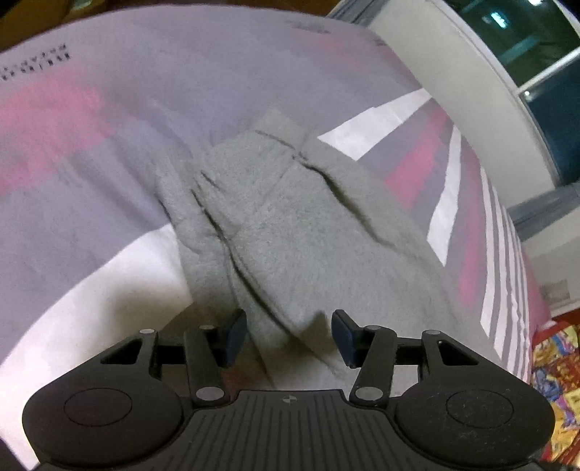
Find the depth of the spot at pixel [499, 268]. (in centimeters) Around 55.7 cm.
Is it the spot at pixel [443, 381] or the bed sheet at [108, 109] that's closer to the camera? The spot at pixel [443, 381].
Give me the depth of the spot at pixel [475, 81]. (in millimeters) Close to 1180 mm.
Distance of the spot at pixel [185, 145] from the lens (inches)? Estimated at 7.2 in.
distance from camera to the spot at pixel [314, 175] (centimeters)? 21.5 cm or so.
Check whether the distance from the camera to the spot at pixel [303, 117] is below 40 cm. Yes
